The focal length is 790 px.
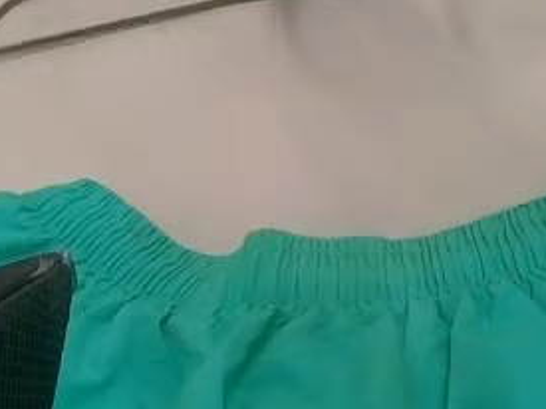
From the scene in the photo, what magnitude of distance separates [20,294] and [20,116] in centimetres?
30.8

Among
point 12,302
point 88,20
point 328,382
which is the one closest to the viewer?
point 12,302

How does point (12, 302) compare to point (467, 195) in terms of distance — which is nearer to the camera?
point (12, 302)

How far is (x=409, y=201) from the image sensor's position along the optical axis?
0.265 m

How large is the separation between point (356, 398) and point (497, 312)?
0.046m

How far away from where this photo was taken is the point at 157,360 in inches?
9.13

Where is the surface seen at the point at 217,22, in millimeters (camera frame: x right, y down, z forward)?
(-27, -89, 387)

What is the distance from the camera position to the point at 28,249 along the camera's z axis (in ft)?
0.871

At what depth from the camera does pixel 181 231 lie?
28.5 cm

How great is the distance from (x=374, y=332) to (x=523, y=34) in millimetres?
162

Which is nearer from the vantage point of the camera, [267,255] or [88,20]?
[267,255]

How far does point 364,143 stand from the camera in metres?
0.294

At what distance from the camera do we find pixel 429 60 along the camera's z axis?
32.0 cm

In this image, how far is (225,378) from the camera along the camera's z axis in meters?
0.217

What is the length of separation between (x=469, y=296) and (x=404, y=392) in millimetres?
35

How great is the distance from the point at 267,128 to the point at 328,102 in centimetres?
2.7

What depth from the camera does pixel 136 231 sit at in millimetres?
268

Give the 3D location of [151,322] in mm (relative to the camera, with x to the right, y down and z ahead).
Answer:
(-37, 36, 240)

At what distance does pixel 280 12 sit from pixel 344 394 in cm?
22.4

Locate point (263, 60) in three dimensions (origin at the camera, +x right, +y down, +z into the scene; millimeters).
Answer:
(-4, -64, 353)

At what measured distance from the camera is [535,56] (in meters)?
0.304

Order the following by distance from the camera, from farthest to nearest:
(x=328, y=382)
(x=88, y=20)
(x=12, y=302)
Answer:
(x=88, y=20)
(x=328, y=382)
(x=12, y=302)
